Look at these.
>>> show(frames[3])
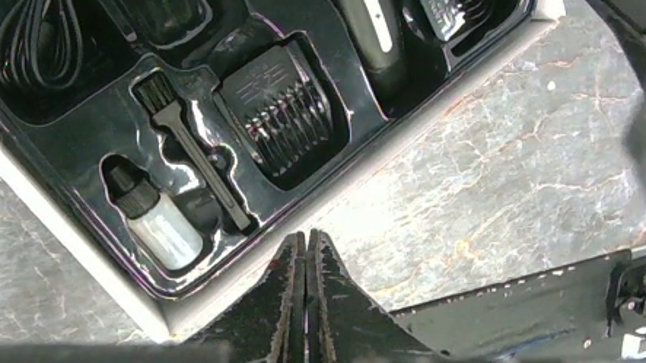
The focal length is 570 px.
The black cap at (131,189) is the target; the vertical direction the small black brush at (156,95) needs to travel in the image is down.
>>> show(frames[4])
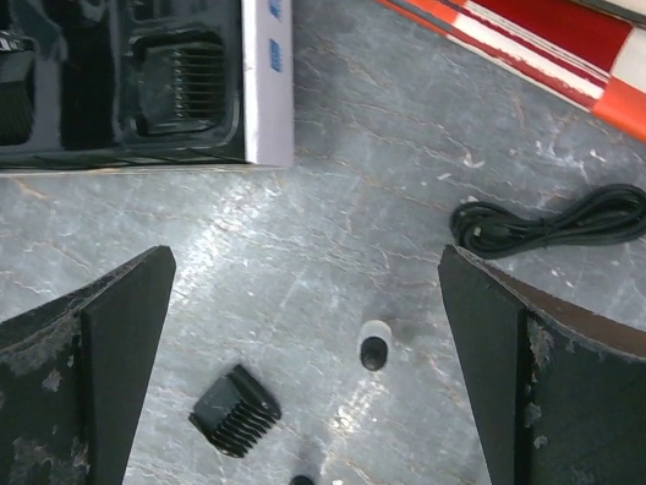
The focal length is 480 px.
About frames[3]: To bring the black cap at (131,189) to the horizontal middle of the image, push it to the right.
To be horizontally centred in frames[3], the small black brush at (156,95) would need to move right.
